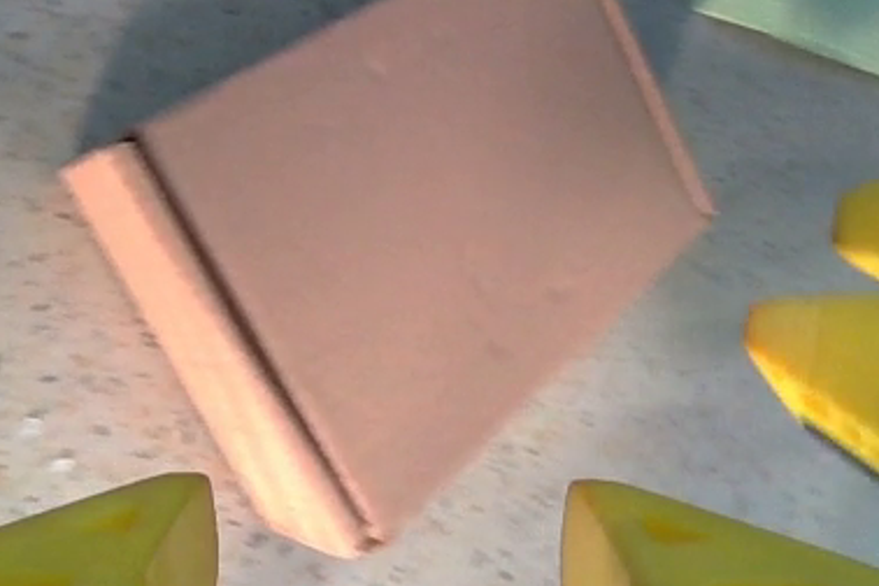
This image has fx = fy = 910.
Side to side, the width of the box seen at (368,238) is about 10 cm.
